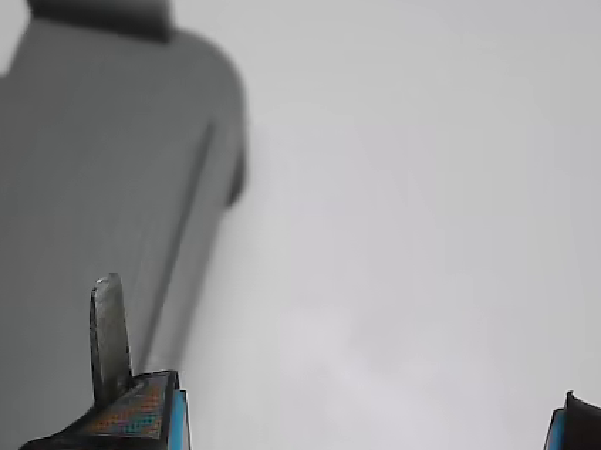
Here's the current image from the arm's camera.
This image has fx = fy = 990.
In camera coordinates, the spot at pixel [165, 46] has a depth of thirteen inches.
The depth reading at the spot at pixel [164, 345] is eleven inches.
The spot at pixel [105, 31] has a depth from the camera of thirteen inches.
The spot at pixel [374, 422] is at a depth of thirteen inches.
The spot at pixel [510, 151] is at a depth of fifteen inches.
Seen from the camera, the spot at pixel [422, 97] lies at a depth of fifteen inches.
